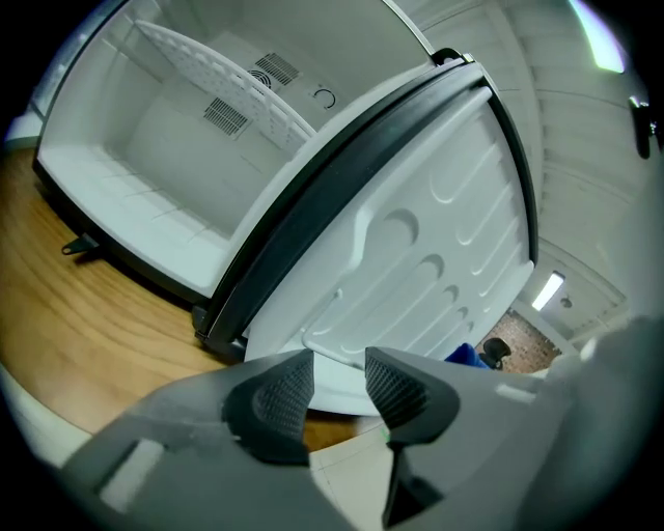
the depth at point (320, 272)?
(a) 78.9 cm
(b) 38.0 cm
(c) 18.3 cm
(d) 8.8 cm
d
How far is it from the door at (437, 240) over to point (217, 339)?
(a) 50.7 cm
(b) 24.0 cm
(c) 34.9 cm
b
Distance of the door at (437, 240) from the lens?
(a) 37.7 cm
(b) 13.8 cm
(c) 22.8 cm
b
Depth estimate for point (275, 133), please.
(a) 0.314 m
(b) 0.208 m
b
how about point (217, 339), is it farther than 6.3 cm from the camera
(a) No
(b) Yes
b
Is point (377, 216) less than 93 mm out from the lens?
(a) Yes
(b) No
b
